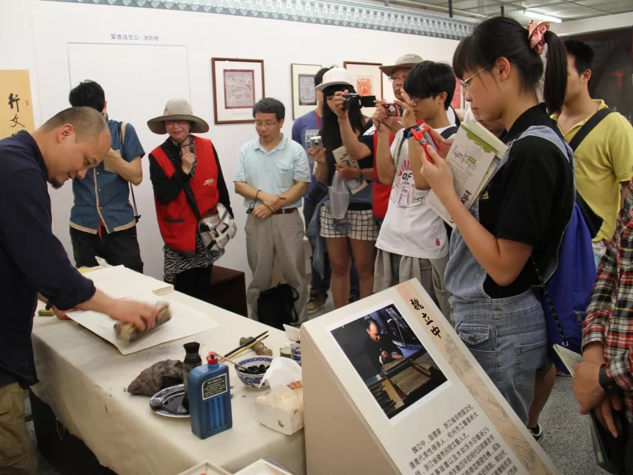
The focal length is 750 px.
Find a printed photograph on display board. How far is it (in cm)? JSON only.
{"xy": [390, 359], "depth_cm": 192.4}
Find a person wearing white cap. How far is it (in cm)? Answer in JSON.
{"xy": [359, 204], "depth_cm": 394.5}
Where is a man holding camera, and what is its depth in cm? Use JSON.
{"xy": [407, 202], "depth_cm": 306.5}
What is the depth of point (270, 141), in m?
4.29
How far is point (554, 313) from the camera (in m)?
2.06
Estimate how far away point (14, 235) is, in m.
2.15
